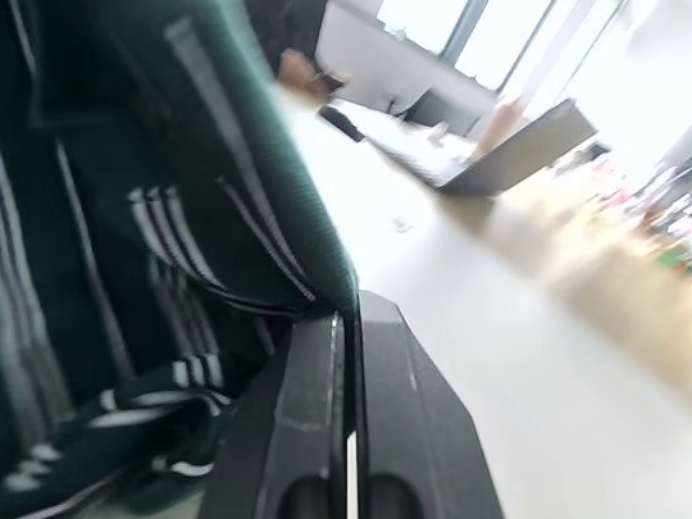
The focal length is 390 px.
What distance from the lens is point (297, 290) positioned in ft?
0.30

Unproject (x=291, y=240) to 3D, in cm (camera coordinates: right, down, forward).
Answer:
(-1.2, -0.4, 8.3)

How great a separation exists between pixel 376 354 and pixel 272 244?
3.5 cm

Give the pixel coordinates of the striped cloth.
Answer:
[117,226]

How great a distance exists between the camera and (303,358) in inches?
2.68

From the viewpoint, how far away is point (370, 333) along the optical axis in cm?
7.2

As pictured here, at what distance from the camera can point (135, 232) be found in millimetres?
124

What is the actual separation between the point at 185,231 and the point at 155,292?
1.72 inches

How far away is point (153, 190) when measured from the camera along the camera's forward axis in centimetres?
11.3

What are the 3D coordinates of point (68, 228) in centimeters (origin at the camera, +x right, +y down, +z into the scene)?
(-10.2, -1.1, 14.3)

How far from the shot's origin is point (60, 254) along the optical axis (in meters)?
0.14

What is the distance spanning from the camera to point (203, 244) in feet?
0.36

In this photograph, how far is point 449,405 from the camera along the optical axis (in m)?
0.06
